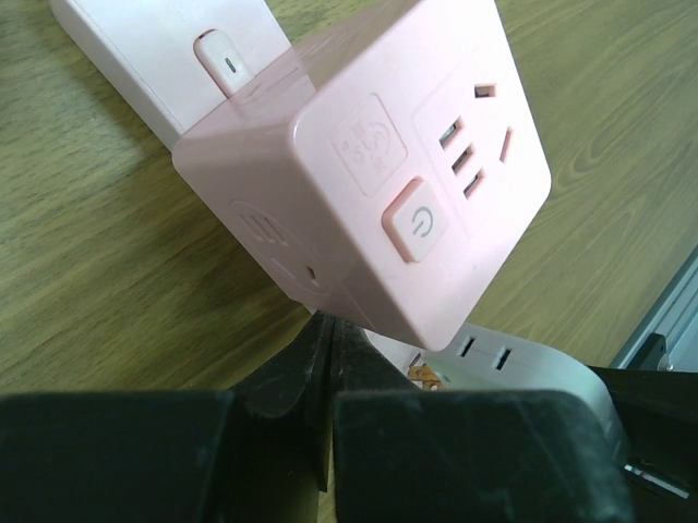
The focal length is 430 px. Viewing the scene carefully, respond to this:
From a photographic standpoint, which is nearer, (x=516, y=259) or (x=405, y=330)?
(x=405, y=330)

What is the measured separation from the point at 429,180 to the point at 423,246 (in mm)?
13

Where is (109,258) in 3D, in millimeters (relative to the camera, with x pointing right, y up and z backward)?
(-74, 3, -129)

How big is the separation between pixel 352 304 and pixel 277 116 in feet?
0.161

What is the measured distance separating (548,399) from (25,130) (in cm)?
13.7

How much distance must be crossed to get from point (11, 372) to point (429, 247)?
0.394 feet

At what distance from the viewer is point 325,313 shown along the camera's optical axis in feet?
0.422

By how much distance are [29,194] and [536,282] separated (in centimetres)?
26.3

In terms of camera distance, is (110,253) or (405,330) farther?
(110,253)

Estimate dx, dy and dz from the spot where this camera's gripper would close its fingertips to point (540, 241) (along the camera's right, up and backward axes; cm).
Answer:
(12.5, 3.3, -12.1)

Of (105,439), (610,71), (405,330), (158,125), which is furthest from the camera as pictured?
(610,71)

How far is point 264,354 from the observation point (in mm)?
165

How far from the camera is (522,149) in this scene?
3.97 inches

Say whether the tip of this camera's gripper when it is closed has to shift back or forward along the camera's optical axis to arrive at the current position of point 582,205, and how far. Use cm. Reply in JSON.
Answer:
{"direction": "forward", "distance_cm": 14.7}

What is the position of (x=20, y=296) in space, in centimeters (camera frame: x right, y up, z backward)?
(-9.2, -0.8, -11.7)

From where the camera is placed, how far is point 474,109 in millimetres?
90

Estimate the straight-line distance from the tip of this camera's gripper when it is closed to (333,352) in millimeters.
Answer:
48

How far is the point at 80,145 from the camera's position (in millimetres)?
120

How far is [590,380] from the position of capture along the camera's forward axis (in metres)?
0.118

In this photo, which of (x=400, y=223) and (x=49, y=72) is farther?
(x=49, y=72)

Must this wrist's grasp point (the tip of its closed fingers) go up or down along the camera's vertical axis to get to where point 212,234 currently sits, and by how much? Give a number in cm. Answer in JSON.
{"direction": "up", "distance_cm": 2.7}

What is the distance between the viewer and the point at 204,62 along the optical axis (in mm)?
116

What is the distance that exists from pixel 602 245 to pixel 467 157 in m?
0.285

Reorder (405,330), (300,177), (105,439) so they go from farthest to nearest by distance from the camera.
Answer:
(405,330) > (300,177) > (105,439)

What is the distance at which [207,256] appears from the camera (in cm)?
14.7

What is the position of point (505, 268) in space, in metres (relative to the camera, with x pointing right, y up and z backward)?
(0.091, -0.001, -0.252)

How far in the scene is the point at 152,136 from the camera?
130 millimetres
